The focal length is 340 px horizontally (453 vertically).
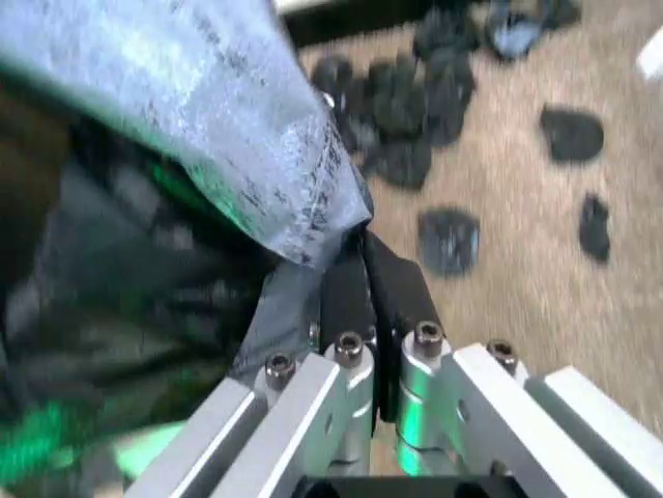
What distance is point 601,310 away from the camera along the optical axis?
29.6 cm

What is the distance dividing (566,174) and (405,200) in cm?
16.7

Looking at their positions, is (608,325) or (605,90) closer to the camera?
(608,325)

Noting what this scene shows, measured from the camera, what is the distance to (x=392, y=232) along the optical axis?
1.216 feet

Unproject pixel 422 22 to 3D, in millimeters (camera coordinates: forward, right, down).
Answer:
(460, 129, -235)

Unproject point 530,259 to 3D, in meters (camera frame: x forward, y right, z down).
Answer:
(0.327, 0.199, 0.007)

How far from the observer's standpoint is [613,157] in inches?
13.56

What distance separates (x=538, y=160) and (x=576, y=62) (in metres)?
0.12

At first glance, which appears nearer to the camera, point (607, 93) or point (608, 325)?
point (608, 325)

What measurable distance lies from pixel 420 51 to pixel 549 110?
16.6cm

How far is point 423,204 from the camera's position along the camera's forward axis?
37.4cm

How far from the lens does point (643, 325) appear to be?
0.934 ft

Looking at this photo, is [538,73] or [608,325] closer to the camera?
[608,325]

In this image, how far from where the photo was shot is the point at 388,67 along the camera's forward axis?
44.7cm

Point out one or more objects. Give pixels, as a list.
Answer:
- bag [207,135]

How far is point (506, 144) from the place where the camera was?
0.38m

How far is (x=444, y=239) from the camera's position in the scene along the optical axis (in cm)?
35.4

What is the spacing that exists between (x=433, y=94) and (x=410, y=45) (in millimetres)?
81
